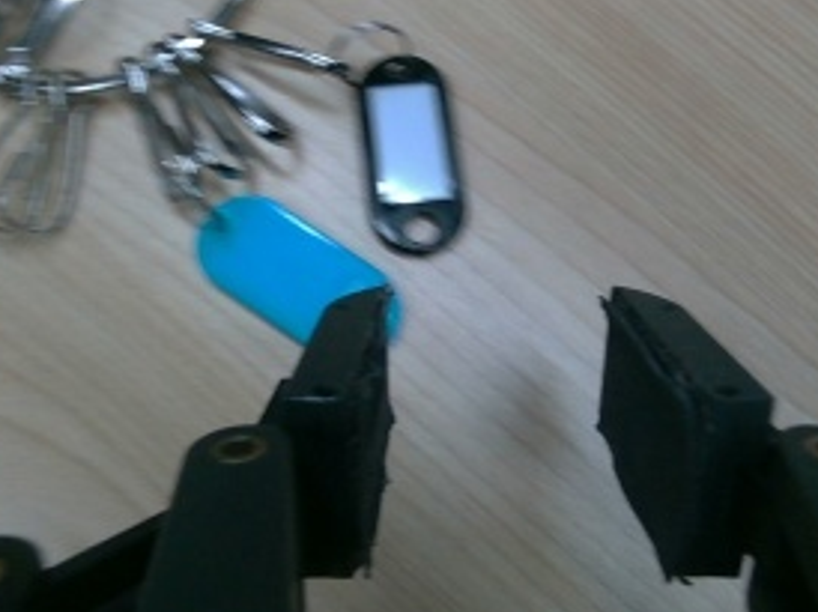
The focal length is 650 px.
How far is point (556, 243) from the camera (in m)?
0.14
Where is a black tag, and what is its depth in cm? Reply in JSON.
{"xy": [410, 153], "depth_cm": 14.5}
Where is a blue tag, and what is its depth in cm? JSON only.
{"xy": [288, 267], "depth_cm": 13.9}
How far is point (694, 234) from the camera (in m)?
0.15
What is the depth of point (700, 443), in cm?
7.0
